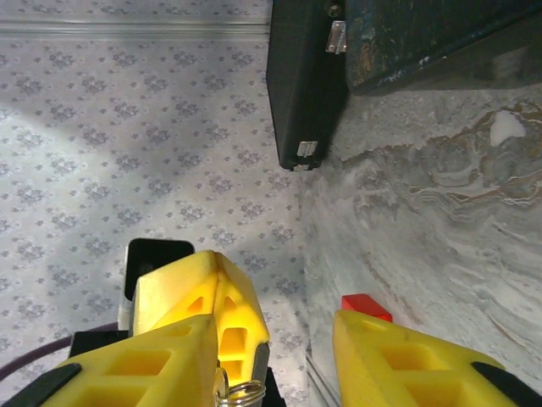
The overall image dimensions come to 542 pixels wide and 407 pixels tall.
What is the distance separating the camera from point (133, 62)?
72.6 centimetres

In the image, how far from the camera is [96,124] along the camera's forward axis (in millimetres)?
704

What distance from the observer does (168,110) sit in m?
0.727

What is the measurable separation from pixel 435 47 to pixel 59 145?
775mm

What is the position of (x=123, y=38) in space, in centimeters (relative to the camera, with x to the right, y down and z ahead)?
(-33.1, -36.8, 72.9)

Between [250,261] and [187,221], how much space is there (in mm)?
160

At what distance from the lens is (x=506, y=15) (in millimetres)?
78

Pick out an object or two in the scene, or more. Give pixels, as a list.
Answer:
- small metal ring (246,394)

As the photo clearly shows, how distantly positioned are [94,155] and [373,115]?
1.983 ft

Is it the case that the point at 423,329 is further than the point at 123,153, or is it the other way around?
the point at 123,153

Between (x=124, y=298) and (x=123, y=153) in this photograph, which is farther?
(x=123, y=153)

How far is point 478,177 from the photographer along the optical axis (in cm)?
19.6

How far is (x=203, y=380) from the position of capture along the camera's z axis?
0.079 metres

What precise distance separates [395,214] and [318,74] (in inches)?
6.28

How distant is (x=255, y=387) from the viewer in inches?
4.99

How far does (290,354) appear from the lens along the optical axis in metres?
0.710

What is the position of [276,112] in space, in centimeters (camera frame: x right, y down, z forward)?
(0.6, -13.5, 48.8)

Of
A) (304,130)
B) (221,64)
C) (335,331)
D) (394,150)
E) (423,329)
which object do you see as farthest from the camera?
(221,64)
